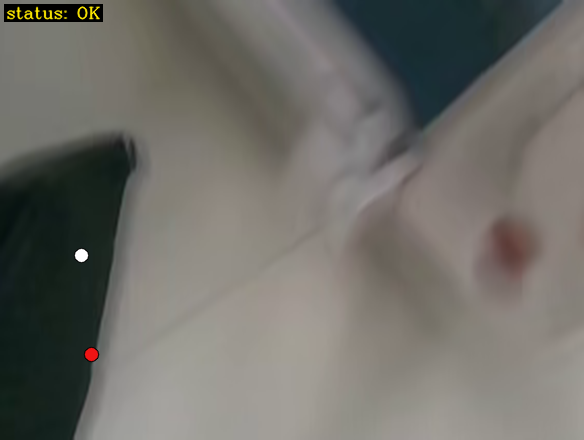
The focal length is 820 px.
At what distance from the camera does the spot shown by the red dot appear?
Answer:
9.0 cm.
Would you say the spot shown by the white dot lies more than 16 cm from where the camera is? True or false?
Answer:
False.
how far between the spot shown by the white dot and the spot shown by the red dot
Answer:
1.1 cm.
